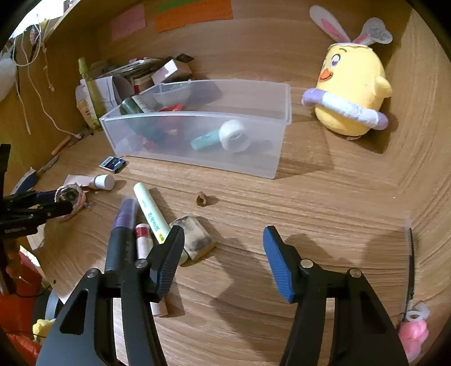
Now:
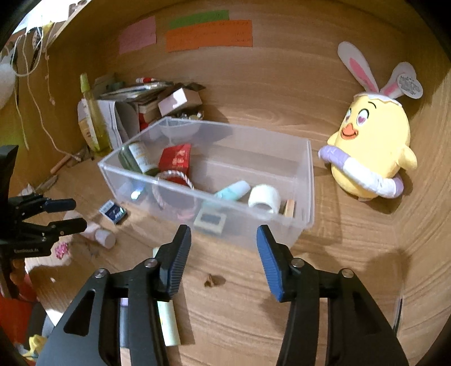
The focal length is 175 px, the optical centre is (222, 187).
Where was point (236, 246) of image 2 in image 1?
[227, 172]
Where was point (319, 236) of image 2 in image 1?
[308, 162]
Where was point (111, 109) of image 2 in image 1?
[109, 84]
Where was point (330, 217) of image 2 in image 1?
[319, 150]
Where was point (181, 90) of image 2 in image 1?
[171, 61]
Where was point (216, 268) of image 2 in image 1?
[209, 190]
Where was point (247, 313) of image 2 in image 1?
[243, 228]
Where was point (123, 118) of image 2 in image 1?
[120, 91]
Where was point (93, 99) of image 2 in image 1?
[91, 80]
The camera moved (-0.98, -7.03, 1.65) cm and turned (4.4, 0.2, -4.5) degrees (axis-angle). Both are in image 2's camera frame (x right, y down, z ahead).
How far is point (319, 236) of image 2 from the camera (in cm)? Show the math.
In image 1: (308, 162)
Lens distortion: too large to triangulate
Depth ≈ 19.5 cm
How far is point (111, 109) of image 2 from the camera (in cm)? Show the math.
In image 1: (109, 84)
Lens distortion: too large to triangulate
Depth ≈ 27.9 cm
